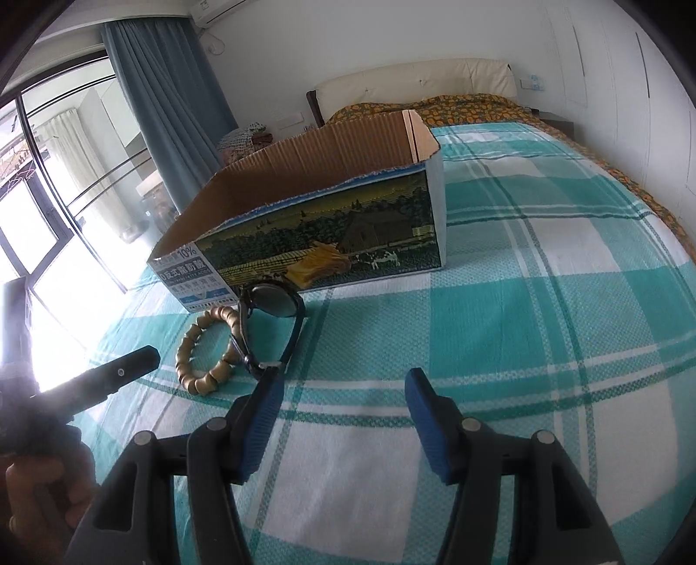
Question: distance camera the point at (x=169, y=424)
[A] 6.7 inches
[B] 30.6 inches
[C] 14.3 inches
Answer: [A]

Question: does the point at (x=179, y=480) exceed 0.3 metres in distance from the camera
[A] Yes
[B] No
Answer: [B]

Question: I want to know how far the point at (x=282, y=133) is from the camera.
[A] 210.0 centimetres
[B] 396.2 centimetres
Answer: [A]

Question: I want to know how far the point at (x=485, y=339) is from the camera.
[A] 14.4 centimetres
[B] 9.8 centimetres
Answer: [A]

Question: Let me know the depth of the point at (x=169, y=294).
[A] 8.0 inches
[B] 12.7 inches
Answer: [B]

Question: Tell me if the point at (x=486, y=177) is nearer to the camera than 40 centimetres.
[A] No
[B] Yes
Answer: [B]

